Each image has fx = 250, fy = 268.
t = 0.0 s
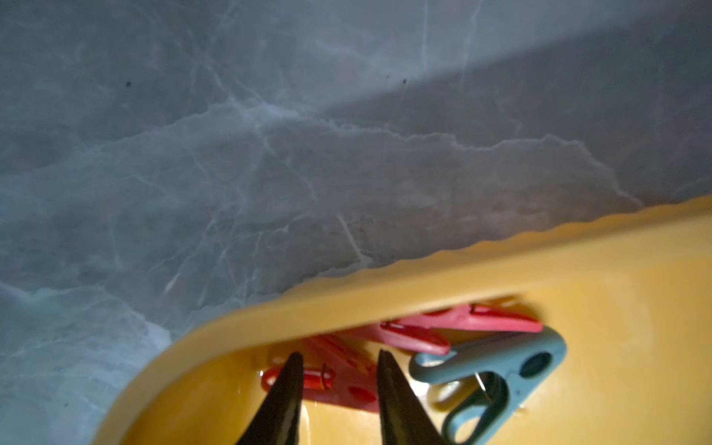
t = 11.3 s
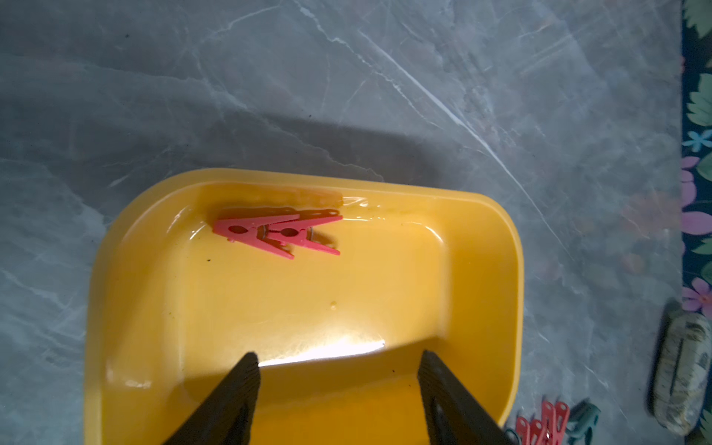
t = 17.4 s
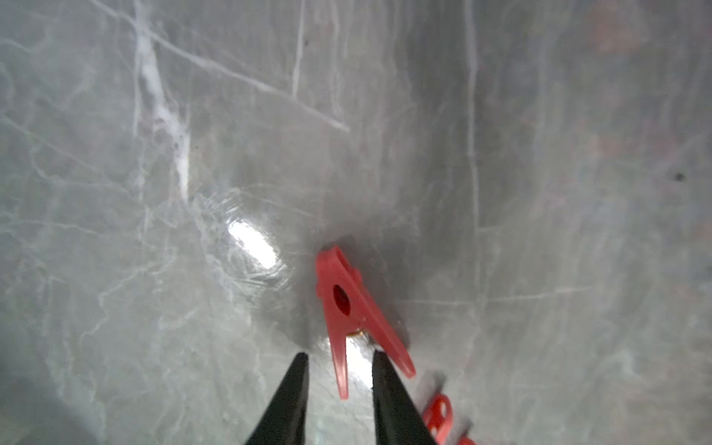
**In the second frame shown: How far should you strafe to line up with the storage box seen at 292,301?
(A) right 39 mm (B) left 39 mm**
(B) left 39 mm

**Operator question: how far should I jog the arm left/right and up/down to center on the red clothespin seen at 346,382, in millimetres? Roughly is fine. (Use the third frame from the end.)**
Right 1 mm and down 6 mm.

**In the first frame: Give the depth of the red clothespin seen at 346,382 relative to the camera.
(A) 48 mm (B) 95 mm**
(B) 95 mm

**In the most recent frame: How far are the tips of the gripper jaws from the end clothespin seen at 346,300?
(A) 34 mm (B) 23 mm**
(B) 23 mm

